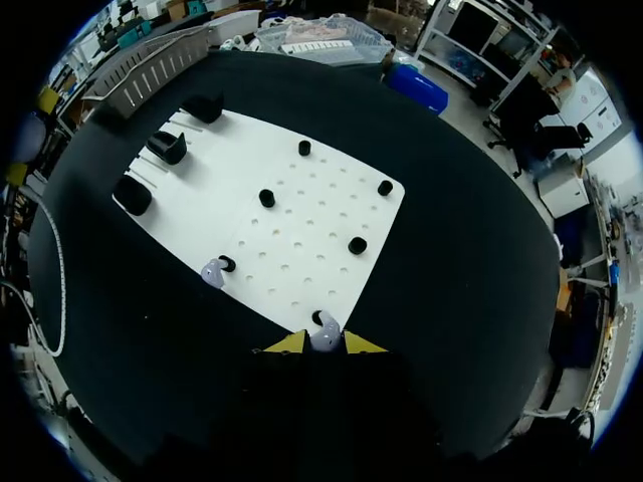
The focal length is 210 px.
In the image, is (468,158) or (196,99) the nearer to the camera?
(196,99)

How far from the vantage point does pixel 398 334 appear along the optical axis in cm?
16.2

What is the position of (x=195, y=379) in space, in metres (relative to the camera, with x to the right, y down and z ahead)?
(-0.113, 0.110, 0.134)

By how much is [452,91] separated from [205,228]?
269.9 centimetres

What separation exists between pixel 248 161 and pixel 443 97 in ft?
3.91

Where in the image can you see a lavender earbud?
(326,336)

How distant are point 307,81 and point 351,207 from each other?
207 mm

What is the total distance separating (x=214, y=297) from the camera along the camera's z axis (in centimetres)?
15.2

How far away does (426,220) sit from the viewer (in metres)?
0.19

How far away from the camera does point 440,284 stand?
176 millimetres

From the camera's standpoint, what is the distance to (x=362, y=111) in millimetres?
214

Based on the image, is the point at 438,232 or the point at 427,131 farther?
the point at 427,131

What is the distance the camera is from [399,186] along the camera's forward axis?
0.604ft

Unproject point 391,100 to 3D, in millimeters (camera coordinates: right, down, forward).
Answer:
(91, -210, 229)

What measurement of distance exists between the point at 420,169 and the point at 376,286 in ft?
0.46

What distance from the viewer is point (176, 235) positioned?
0.15 meters

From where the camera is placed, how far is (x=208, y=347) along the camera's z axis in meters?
0.14

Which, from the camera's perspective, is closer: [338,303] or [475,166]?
[338,303]
